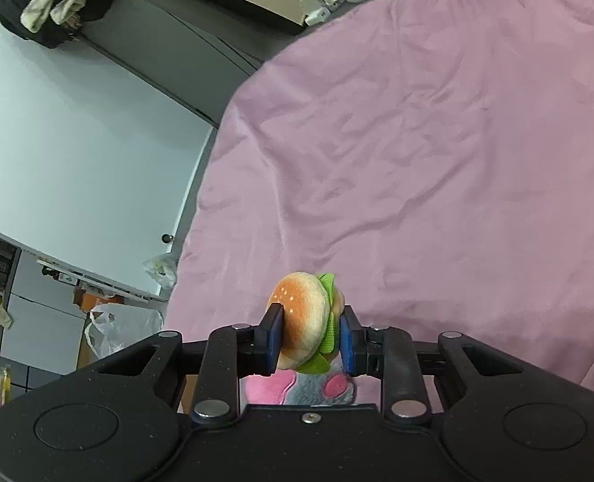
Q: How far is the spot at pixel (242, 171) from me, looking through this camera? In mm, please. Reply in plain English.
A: The z-distance from the camera to the spot at pixel (242, 171) is 474 mm.
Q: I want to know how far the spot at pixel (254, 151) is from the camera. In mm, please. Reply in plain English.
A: Measured from the camera, the spot at pixel (254, 151) is 466 mm away.
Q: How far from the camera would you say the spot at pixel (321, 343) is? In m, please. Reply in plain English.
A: In this image, the depth of the spot at pixel (321, 343) is roughly 0.128 m.
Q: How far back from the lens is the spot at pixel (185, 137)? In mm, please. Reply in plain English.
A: Seen from the camera, the spot at pixel (185, 137) lies at a depth of 1500 mm.
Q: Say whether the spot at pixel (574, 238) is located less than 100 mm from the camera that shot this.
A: No.
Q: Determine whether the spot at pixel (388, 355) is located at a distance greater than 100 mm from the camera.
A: No.
